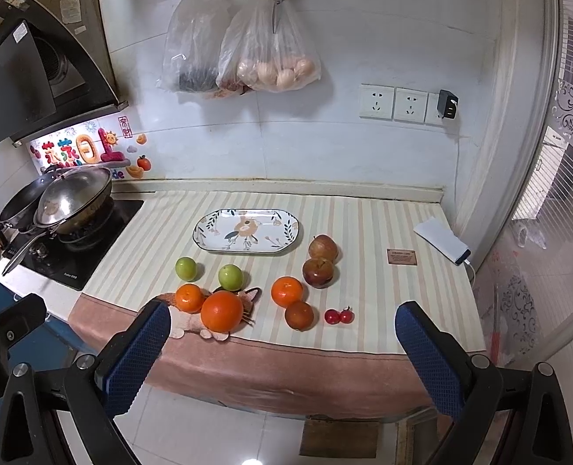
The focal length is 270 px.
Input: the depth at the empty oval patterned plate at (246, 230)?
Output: 71.1 cm
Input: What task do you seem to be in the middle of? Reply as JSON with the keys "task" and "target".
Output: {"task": "putting fruit on a plate", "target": "fruit on the table"}
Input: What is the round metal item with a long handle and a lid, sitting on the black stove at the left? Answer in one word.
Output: Pan
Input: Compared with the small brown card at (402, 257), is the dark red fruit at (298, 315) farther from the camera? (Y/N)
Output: N
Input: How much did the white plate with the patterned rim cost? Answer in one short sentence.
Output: I can't tell the plate's price from the photo.
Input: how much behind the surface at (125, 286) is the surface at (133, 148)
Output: 20.1 cm
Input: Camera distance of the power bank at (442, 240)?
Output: 62.7 cm
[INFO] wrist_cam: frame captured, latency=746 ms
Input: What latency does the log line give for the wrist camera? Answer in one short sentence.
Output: The log line gives a latency of 746 ms.
